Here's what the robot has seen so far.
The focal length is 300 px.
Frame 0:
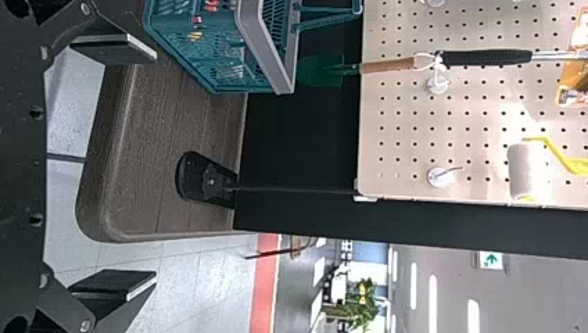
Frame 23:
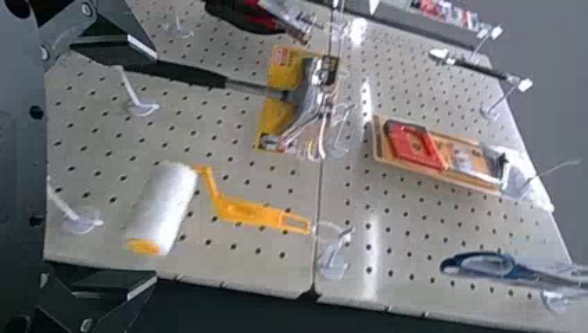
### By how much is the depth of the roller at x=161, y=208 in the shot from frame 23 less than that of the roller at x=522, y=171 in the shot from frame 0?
150 millimeters

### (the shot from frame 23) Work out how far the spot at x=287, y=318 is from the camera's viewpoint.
355 millimeters

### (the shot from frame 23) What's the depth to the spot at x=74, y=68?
424 millimeters

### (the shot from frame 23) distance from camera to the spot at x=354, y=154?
464 millimeters

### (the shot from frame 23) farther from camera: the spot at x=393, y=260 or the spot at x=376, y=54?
the spot at x=376, y=54

